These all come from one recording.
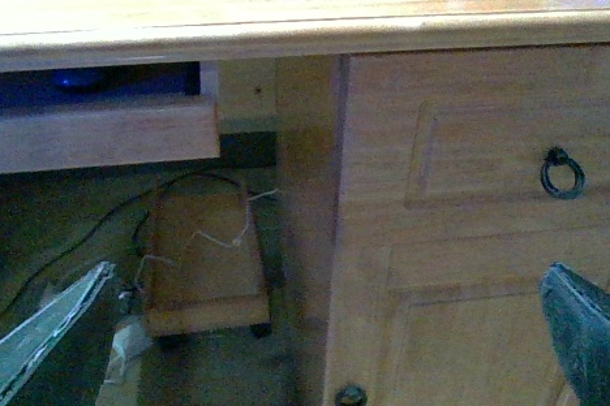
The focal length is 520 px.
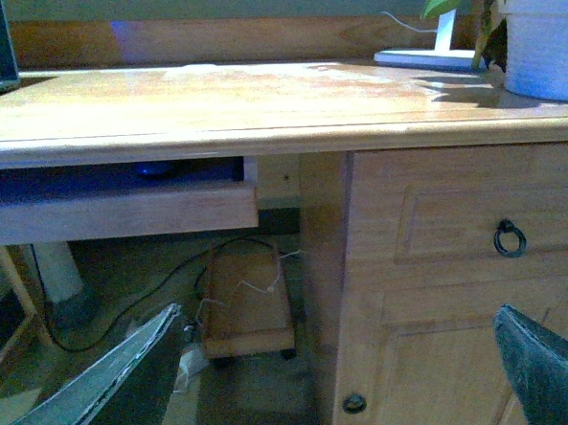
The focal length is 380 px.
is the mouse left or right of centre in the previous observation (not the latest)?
left

